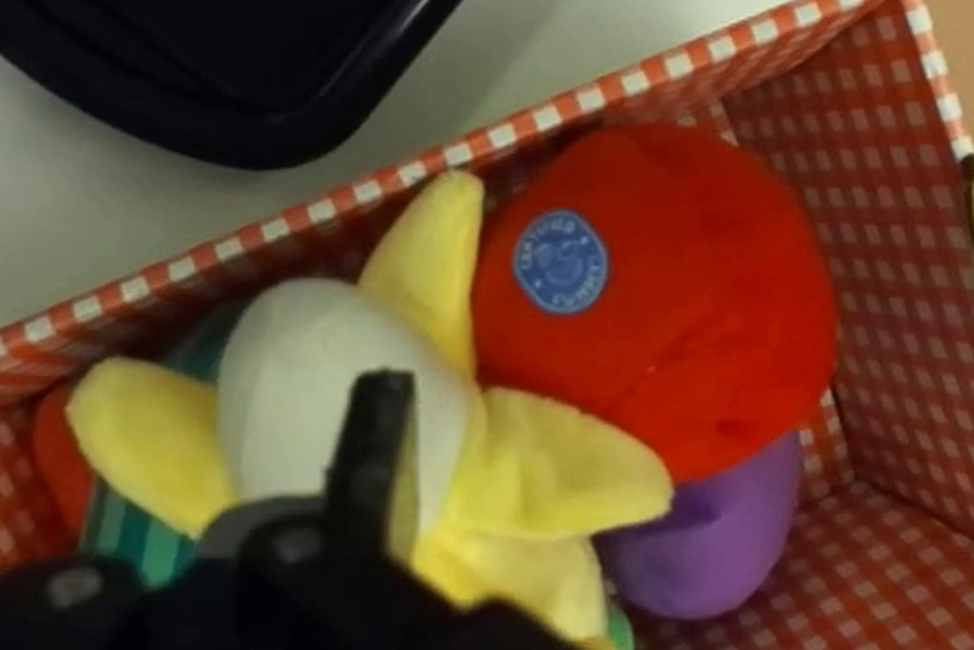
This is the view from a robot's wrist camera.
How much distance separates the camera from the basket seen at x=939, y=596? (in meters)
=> Approximately 0.341 m.
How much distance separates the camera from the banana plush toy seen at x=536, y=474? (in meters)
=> Approximately 0.249 m.
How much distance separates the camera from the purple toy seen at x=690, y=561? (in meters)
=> Approximately 0.328 m.
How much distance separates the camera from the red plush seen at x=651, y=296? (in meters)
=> Approximately 0.257 m.
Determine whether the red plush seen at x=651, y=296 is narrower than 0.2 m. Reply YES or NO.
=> YES
